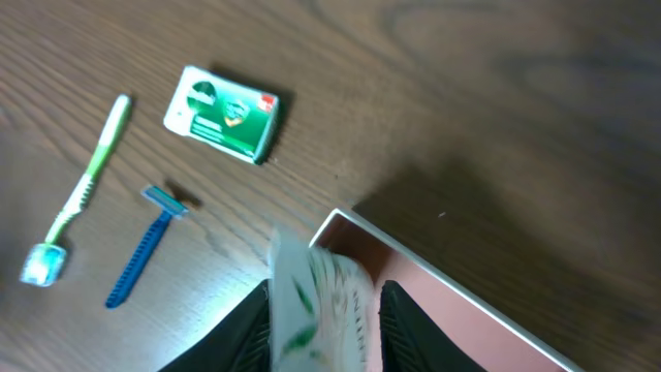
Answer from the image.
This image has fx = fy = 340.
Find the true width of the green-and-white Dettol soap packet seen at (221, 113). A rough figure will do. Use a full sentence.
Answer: The real width of the green-and-white Dettol soap packet seen at (221, 113) is roughly 53 mm.
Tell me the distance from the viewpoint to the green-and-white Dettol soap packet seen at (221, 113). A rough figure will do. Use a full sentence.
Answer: The distance from the camera to the green-and-white Dettol soap packet seen at (221, 113) is 267 mm.
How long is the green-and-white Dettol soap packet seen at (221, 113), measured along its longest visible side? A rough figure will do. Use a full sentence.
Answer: In real life, the green-and-white Dettol soap packet seen at (221, 113) is about 90 mm long.
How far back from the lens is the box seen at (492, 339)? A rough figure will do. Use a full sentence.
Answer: The z-distance from the camera to the box seen at (492, 339) is 248 mm.
